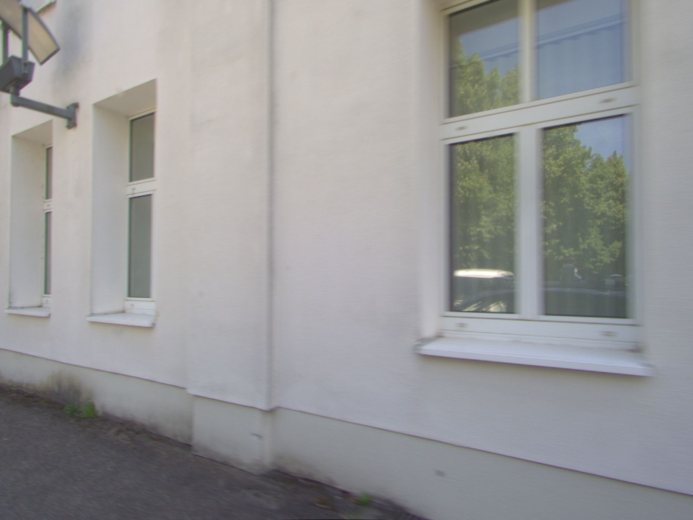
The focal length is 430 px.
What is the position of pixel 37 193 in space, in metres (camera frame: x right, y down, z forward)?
(-4.35, -0.90, 5.86)

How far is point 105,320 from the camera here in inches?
168

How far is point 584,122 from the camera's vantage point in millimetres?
2575

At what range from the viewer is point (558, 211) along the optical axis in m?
3.04

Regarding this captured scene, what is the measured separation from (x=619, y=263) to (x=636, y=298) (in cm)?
24

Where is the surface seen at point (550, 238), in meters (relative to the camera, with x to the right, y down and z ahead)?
(1.27, -0.12, 2.70)

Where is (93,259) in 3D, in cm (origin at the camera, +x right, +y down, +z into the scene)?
(-278, -1, 458)

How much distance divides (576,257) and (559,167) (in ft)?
2.09

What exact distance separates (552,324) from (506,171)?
121cm

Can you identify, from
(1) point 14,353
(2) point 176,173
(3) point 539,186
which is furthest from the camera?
(1) point 14,353

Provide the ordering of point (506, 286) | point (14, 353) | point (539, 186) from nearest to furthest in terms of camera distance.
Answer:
1. point (539, 186)
2. point (506, 286)
3. point (14, 353)

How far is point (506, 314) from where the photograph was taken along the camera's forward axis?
3189 mm

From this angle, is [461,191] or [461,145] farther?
[461,191]

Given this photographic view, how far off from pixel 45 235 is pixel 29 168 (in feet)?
2.97

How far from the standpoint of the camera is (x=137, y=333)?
4.07 meters

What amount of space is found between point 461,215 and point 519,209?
420 millimetres

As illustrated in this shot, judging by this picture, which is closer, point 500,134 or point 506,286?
point 500,134

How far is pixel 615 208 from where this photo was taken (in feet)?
9.60

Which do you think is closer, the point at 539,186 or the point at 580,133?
the point at 539,186

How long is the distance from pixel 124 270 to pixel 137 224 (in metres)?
0.58

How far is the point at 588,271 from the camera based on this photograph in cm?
294

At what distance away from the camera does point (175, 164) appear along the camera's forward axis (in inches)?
153

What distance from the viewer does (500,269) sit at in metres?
3.25
